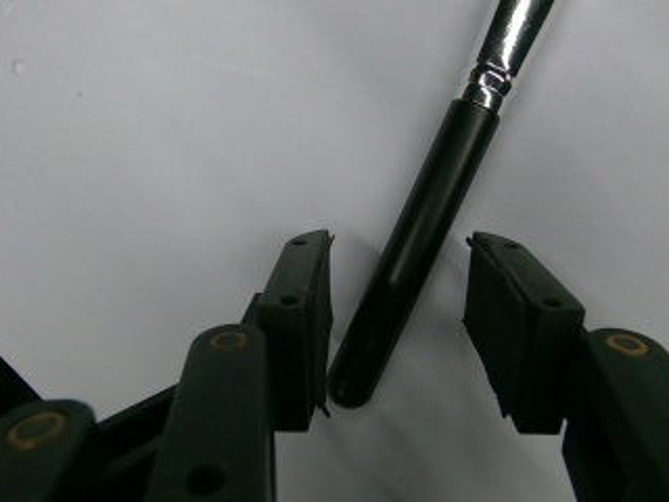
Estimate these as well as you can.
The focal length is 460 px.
Query: I'm checking: the surface at [387, 285] further than 2 inches from the camera? (yes/no)
Result: yes
Query: Estimate the real-world distance between the surface at [387, 285] and the surface at [287, 187]. (Unit: inches) Tell me briefly.
Result: Just about 1.4 inches.
Query: Answer this for the image: the surface at [515, 344] closer to the camera than the surface at [172, 254]? (yes/no)
Result: yes
Query: Can you tell how far the surface at [15, 101] is from the camera? (Unit: inches) Tell me briefly.
Result: Looks like 4.9 inches.
Query: Camera-to-surface at [272, 38] range? (Unit: inches) Tell me briefly.
Result: Approximately 4.5 inches.
Query: At what distance from the camera does the surface at [287, 187] appear? (Unit: inches) Tell me briefly.
Result: Approximately 4.5 inches.
Query: Give an estimate of the distance between the surface at [285, 208] and the surface at [172, 254]. (Unit: inches) Tell me briefly.
Result: ~1.3 inches
Query: If you measured straight from the surface at [272, 38] to the surface at [15, 101] with a ruler, what would you get? (Unit: inches) Tell me briefly.
Result: Close to 2.8 inches.
